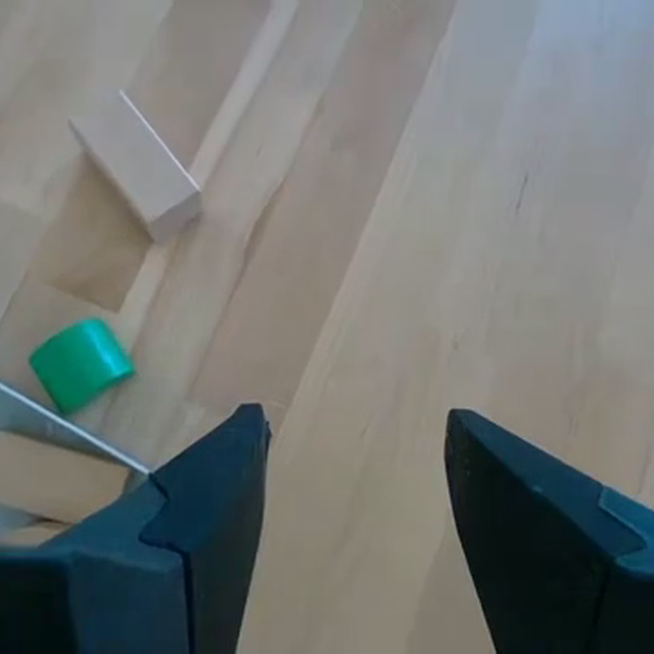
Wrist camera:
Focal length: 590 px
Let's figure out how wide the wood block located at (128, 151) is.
From the image, the width of the wood block located at (128, 151) is estimated at 0.029m.
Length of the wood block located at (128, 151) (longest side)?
Physically, the wood block located at (128, 151) is about 0.064m in length.
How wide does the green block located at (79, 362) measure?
The real-world width of the green block located at (79, 362) is close to 0.036m.
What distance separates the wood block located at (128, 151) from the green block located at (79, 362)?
A straight line from the wood block located at (128, 151) to the green block located at (79, 362) would be 0.100m long.
